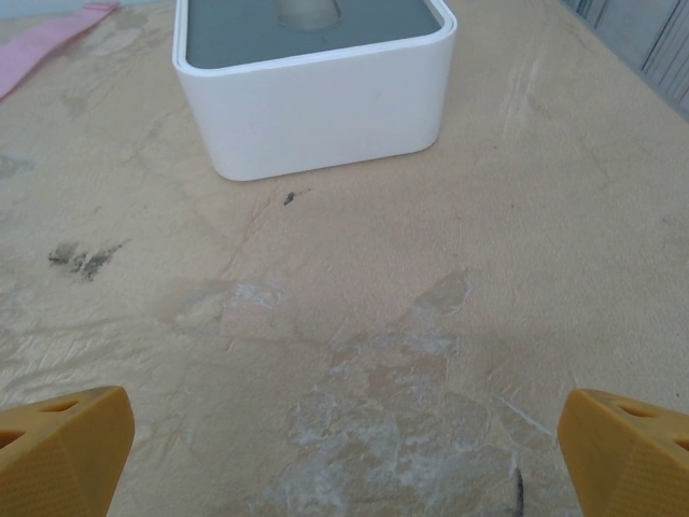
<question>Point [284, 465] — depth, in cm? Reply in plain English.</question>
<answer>The depth of point [284, 465] is 13.7cm.</answer>
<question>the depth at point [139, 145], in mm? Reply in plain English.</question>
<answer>From the lens, point [139, 145] is about 239mm away.</answer>
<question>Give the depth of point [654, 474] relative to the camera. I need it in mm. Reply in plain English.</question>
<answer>In camera coordinates, point [654, 474] has a depth of 68mm.</answer>
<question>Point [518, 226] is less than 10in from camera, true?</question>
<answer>Yes.</answer>
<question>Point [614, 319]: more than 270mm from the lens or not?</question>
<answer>No.</answer>
